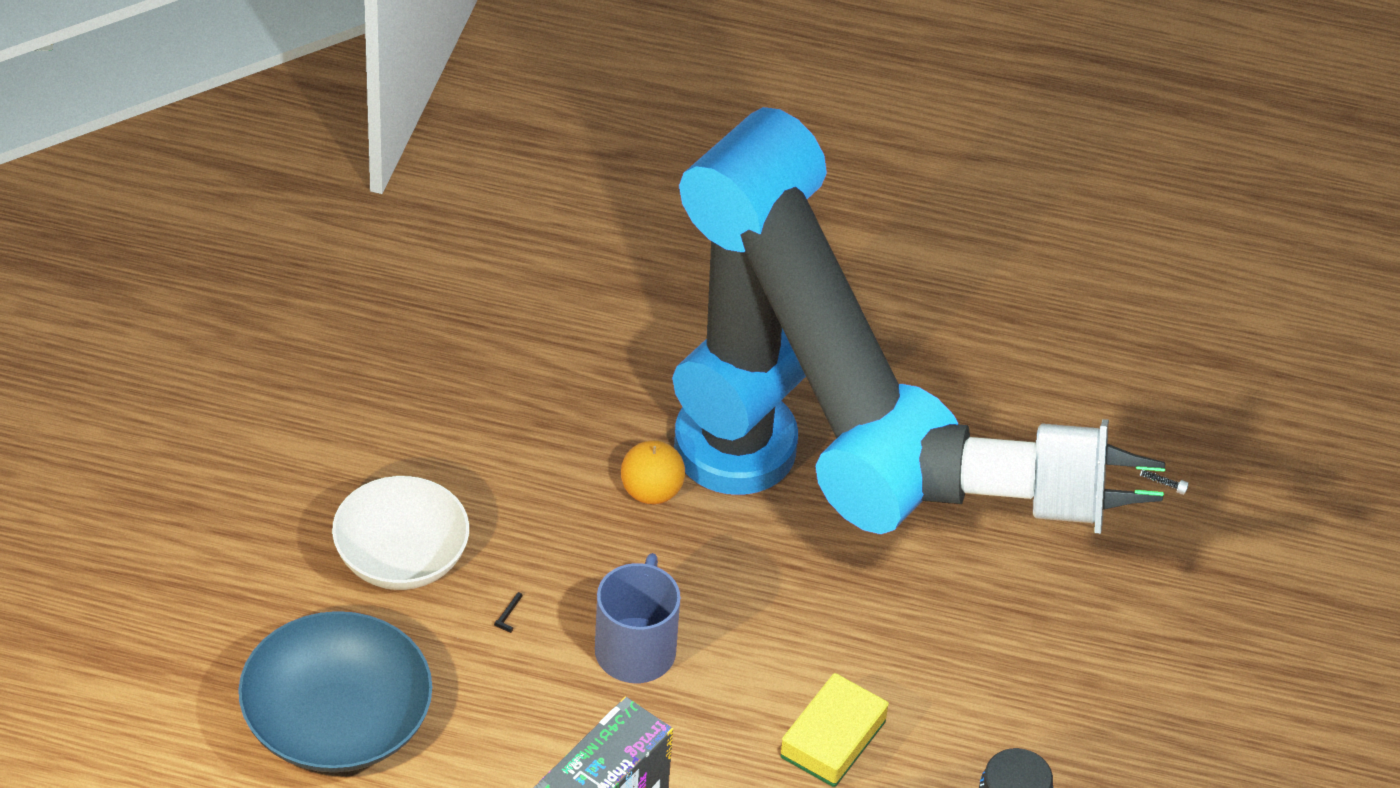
### Any idea how far the hex key located at (507, 612) is from the bowl located at (400, 532) (centimetres)? Answer in JSON.
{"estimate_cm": 15}

### What's the camera's distance to the hex key located at (507, 612) (centimetres)? Answer in JSON.
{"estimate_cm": 352}

### I'd like the distance from the camera to the mug located at (637, 622). Answer in centimetres. Answer in JSON.
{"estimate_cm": 352}

### Camera distance of pixel (689, 414) (centimetres)? Answer in JSON.
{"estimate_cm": 360}

### What's the camera's distance to the bowl located at (400, 532) (centimetres)? Answer in JSON.
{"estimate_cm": 358}

### Pixel (350, 716) — depth (centimetres)? Answer in JSON.
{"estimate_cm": 343}

